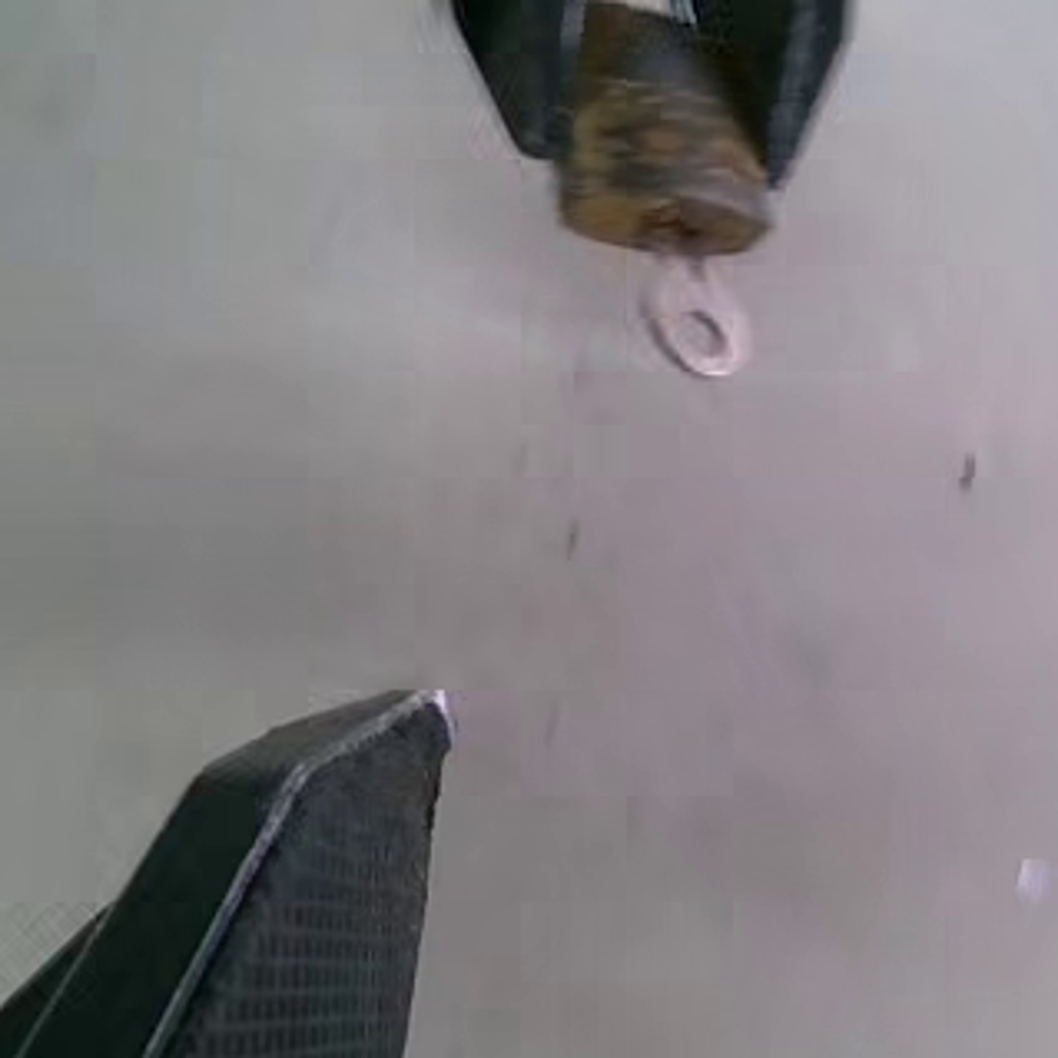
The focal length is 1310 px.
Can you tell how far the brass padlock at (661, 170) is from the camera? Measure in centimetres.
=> 12.9
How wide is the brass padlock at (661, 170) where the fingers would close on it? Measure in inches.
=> 0.8
